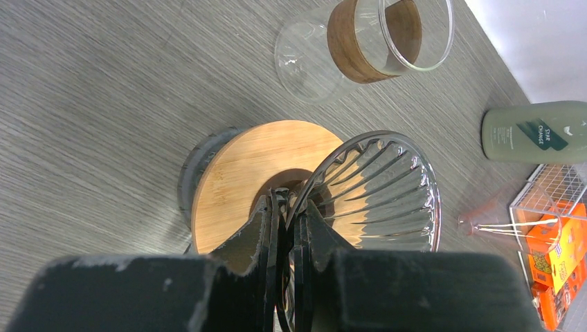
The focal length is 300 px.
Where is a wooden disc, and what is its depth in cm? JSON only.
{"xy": [270, 158], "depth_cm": 17.4}
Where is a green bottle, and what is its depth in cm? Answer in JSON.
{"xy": [534, 134], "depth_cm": 40.5}
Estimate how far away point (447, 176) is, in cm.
43.6
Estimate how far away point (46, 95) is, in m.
0.21
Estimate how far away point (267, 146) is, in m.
0.17
